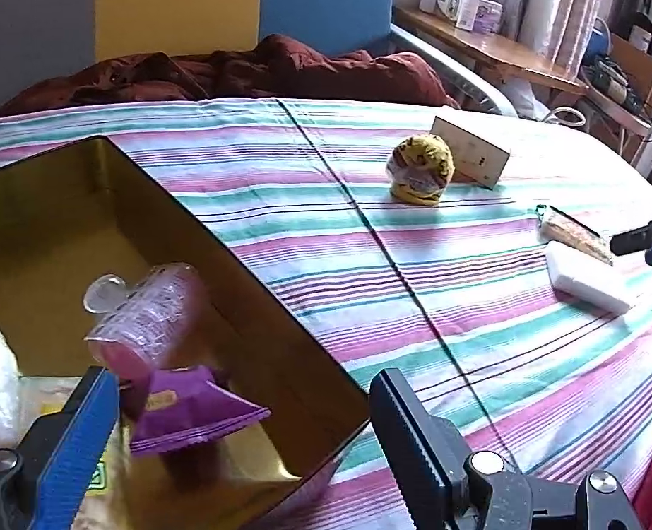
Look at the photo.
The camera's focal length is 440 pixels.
Quick one: depth of the surface at (335, 499)? Roughly is fine.
around 8 inches
From this vantage point, how far off is the surface at (443, 434)? Roughly is fine.
around 3 inches
what depth is the surface at (160, 465) at
Roughly is fine.
around 7 inches
Is the surface at (74, 226) nearer than 4.8 inches to the camera or not?
nope
How far is the surface at (561, 380) to the surface at (282, 268)? Roughly is fine.
around 9 inches
Check whether the distance from the camera to the surface at (561, 380) is below 6 inches.
nope
Of the surface at (393, 210) and the surface at (282, 268), which has the smaller depth?
the surface at (282, 268)
